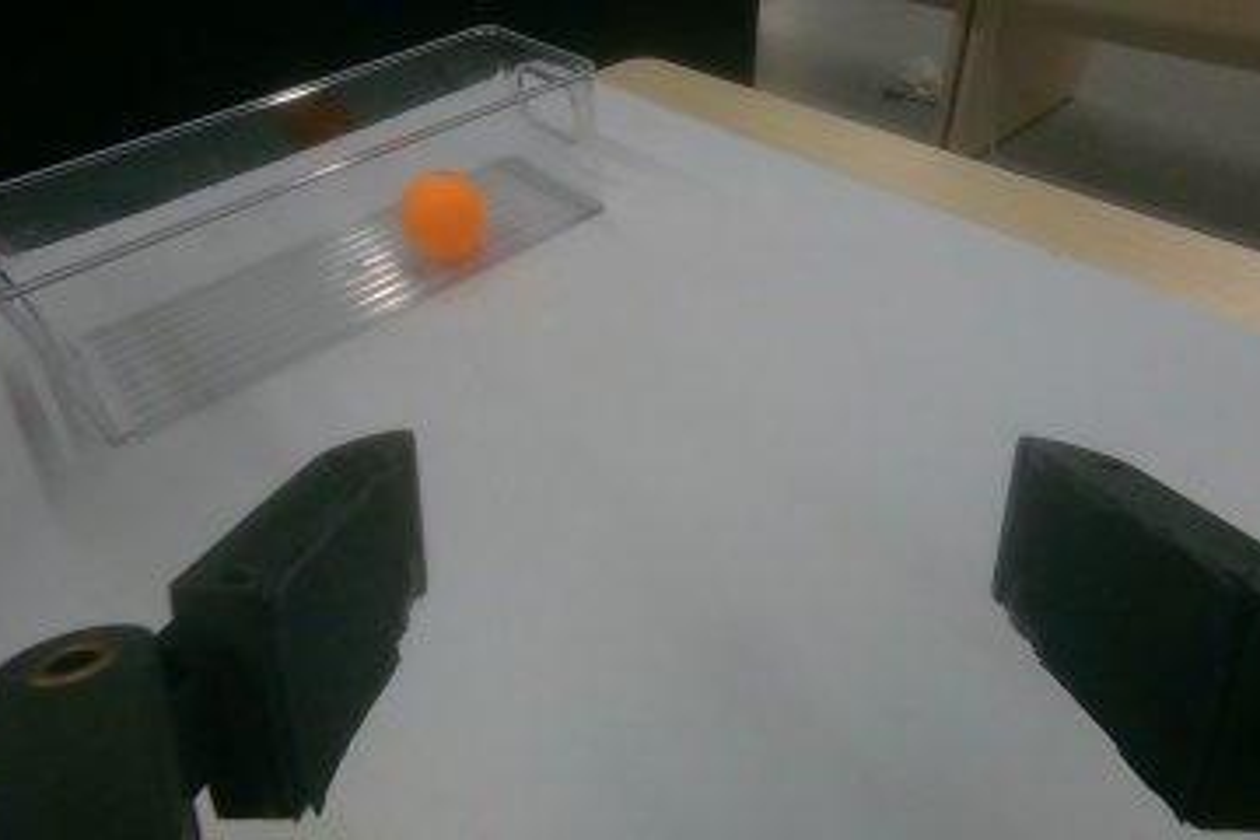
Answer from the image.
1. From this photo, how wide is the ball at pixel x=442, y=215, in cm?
~3.9 cm
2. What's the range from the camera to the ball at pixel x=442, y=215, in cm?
~34.0 cm
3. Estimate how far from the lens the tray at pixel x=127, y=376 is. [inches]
~12.8 in
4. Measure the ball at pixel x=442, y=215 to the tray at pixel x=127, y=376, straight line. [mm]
~152 mm
